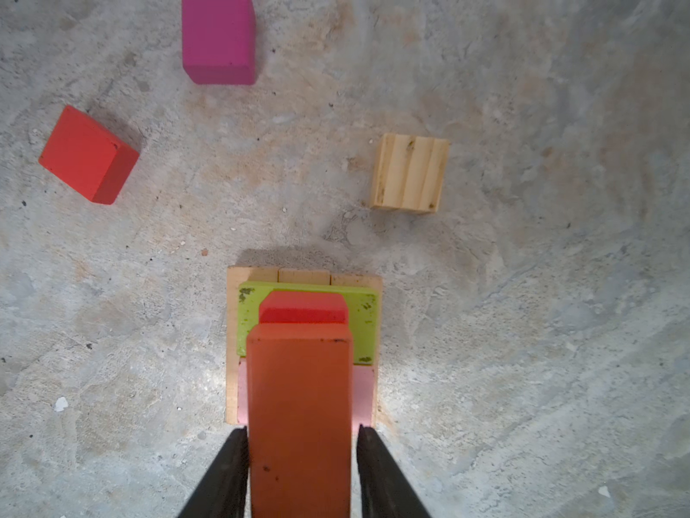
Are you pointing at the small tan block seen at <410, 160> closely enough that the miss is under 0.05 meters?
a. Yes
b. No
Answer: b. No
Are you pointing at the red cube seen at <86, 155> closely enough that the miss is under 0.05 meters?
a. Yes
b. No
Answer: b. No
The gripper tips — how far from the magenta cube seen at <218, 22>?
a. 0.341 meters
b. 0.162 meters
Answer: b. 0.162 meters
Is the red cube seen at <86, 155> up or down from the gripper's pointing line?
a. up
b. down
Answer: a. up
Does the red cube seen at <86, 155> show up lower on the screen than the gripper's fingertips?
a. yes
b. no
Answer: b. no
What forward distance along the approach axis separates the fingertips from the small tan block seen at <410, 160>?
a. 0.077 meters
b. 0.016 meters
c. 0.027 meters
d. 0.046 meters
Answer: a. 0.077 meters
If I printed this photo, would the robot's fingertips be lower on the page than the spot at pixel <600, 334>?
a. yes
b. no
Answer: a. yes
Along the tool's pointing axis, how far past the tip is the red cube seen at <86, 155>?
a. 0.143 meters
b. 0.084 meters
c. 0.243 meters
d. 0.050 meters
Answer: b. 0.084 meters
